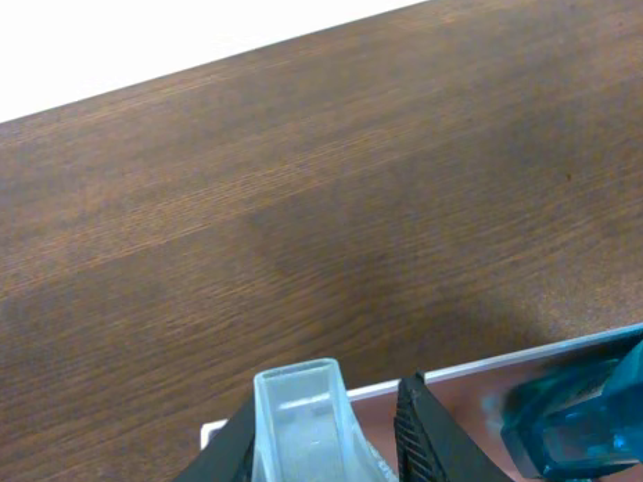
Measured from the camera, the closer of pixel column 87, row 110 and pixel column 478, row 240 is pixel column 478, row 240.
The distance between the lens and pixel column 129, row 265 is 27.1 centimeters.
The real-world distance between pixel column 87, row 110 and pixel column 478, row 240 is approximately 29.2 centimeters.
From the lens, pixel column 433, row 209 is about 27.5 centimeters away.
In camera coordinates, pixel column 110, row 35 has a depth of 31.5 centimeters.
